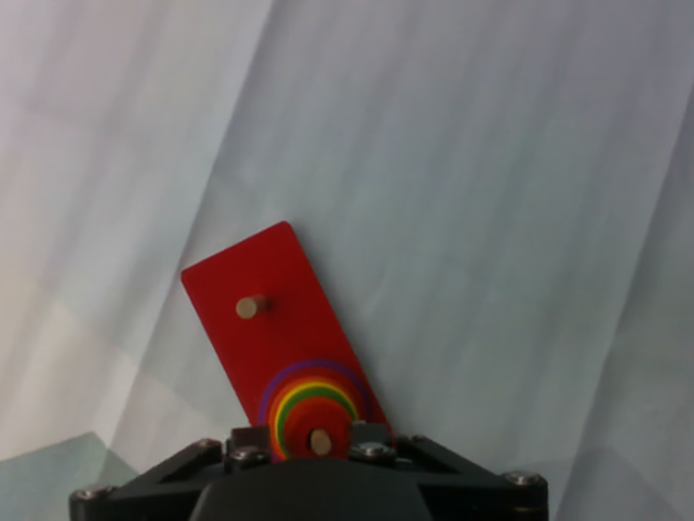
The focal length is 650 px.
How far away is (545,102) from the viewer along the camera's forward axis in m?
0.339

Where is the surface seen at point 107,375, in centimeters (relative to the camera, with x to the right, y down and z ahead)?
(-11.6, 5.6, 31.4)

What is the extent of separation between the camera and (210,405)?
0.317m

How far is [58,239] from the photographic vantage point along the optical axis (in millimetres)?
316

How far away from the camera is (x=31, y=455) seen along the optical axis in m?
0.310

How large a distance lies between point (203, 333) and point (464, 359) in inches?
5.13

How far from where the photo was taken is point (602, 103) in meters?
0.341

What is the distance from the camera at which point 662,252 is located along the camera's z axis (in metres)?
0.339

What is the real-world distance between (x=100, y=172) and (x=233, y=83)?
0.080 m

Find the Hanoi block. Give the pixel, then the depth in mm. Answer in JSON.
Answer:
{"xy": [320, 437], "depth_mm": 256}

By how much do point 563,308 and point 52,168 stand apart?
263 mm

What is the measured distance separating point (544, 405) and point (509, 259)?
0.244ft

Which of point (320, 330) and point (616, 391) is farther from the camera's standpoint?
point (616, 391)

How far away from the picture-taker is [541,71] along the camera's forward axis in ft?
1.115

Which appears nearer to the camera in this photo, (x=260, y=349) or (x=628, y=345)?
(x=260, y=349)

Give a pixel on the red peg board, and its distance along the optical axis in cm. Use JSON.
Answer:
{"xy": [266, 326], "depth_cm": 31.1}

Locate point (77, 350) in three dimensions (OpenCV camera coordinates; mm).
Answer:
(-131, 44, 314)

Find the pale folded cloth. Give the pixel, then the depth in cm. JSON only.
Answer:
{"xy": [506, 188], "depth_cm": 33.5}

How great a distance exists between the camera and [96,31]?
32.3cm
